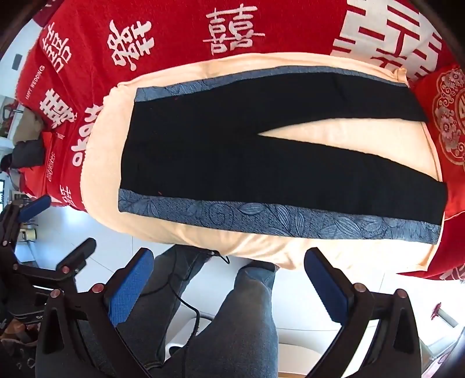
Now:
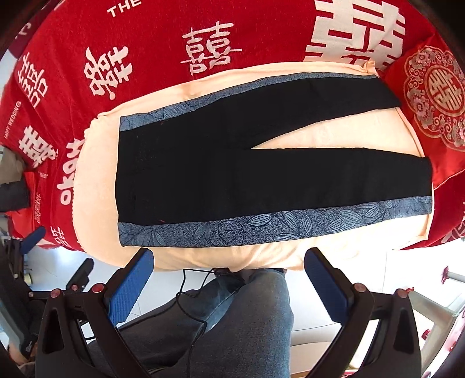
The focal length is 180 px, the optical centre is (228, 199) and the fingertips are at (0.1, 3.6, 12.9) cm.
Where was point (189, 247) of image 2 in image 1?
[180, 222]
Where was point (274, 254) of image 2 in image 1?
[262, 247]
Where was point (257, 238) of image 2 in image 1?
[245, 226]
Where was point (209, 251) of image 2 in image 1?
[199, 230]
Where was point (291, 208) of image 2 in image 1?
[286, 203]
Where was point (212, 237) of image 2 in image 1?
[202, 217]
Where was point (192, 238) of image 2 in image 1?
[184, 214]
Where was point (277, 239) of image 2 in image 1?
[265, 232]
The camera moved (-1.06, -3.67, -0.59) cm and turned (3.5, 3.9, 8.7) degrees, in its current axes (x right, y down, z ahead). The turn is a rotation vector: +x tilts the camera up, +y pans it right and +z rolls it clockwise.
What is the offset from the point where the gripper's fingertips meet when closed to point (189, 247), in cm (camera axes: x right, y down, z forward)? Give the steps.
In image 1: (180, 222)
Lens distortion: too large to triangulate
Depth by eye ≈ 36.4 cm
Right of the camera ≈ -8.3 cm
Down from the camera ≈ 10.0 cm
Offset = (right, down, depth) - fingertips = (-8.3, 10.0, 36.4) - (0.1, 3.6, 12.9) = (-8.4, 6.4, 23.5) cm
Between the fingers? no
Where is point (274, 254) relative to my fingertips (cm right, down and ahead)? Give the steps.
In image 1: (262, 247)
Lens distortion: too large to triangulate
Depth by eye ≈ 34.1 cm
Right of the camera ≈ 9.3 cm
Down from the camera ≈ 11.1 cm
Offset = (right, down, depth) - fingertips = (9.3, 11.1, 34.1) - (0.1, 3.6, 12.9) = (9.2, 7.5, 21.2) cm
Between the fingers? no
